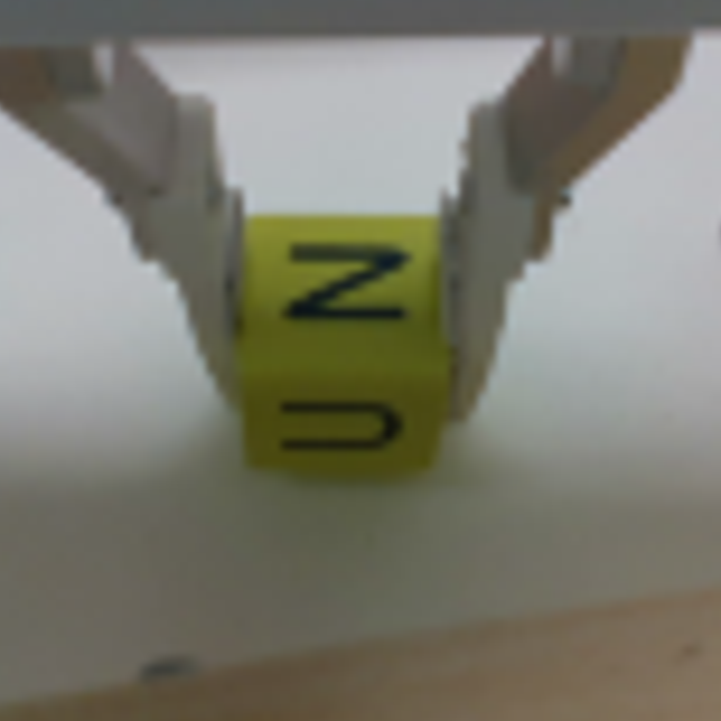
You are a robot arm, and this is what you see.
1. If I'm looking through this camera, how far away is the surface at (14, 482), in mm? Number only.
188
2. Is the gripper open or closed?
The gripper is closed around an object.
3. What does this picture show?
Two pale gripper fingers are holding a yellow block with dark letters on it, over a white surface with a wood-coloured edge.
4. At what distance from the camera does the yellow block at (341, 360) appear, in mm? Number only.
180
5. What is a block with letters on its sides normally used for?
It is normally used as a toy for playing, stacking and learning letters.
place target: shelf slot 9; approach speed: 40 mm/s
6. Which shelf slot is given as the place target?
The place target is shelf slot 9.
